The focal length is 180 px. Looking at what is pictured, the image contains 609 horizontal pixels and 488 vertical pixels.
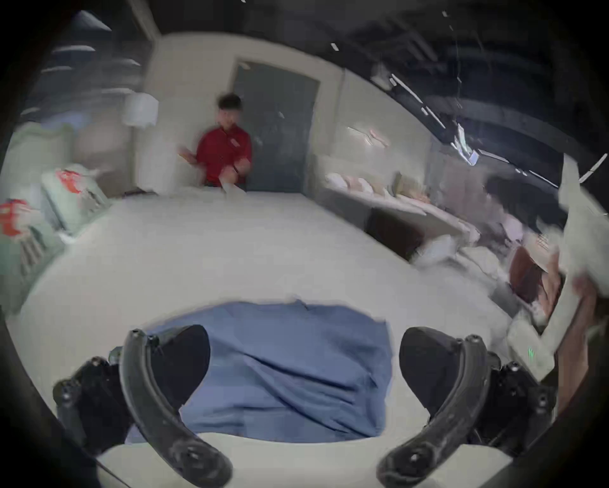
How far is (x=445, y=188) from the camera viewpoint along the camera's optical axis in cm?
514.9

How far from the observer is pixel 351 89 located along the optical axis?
2.518m

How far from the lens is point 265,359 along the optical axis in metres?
0.256

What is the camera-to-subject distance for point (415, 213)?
2.126 m

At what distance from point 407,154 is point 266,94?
3.684 meters

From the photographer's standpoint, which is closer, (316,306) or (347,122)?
(316,306)

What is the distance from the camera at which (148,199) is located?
84.7 cm

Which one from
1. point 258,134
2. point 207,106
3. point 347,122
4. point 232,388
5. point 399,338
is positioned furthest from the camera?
point 347,122

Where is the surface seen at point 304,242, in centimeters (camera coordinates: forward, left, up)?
(69.4, 0.2, 0.9)

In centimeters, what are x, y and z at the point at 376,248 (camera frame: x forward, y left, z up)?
(77.5, -32.4, -2.0)

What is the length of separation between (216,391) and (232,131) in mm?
1601

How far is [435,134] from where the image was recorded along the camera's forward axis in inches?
158.05

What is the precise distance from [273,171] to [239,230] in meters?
2.394

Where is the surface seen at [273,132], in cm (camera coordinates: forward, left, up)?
(246.1, 48.5, 175.8)

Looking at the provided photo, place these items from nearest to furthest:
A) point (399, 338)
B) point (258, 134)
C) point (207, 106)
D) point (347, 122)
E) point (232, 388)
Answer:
1. point (232, 388)
2. point (399, 338)
3. point (207, 106)
4. point (258, 134)
5. point (347, 122)

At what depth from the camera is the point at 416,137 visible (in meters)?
3.675

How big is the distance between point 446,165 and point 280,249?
280.01 inches

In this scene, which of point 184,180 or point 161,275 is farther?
point 184,180

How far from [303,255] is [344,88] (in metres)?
3.544

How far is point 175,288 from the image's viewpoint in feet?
1.120

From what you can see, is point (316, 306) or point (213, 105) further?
point (213, 105)

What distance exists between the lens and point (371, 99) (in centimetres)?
275.8

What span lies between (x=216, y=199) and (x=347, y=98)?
10.475 feet
